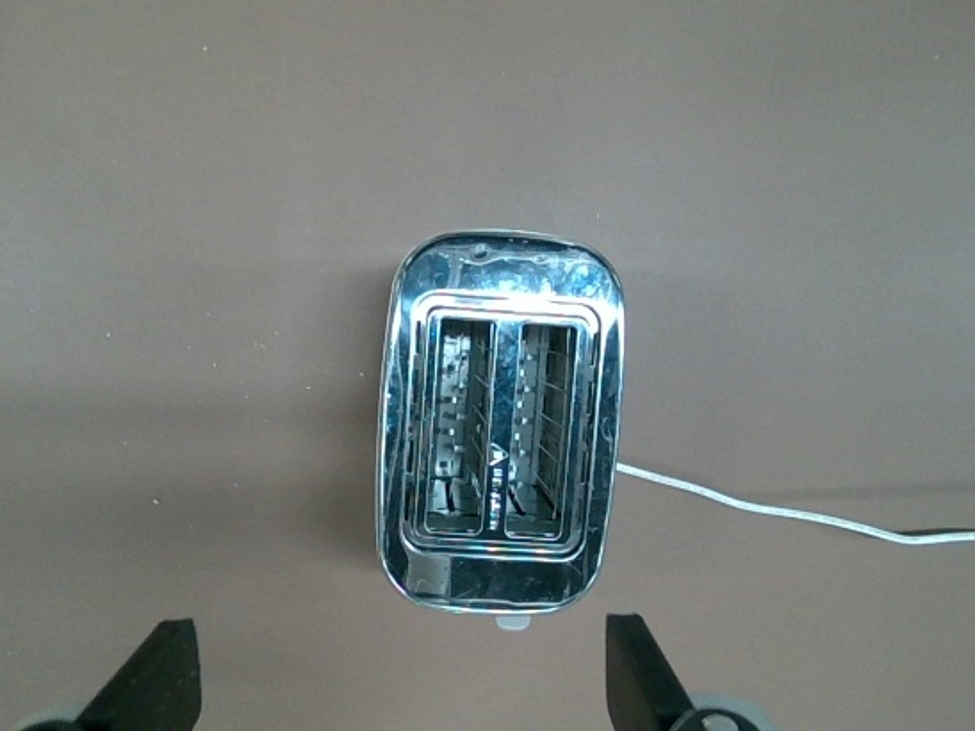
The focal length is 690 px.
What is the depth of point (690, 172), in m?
0.61
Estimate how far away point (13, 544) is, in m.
0.61
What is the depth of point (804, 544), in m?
0.64
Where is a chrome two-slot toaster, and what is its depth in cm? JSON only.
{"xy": [501, 430], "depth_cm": 43.7}
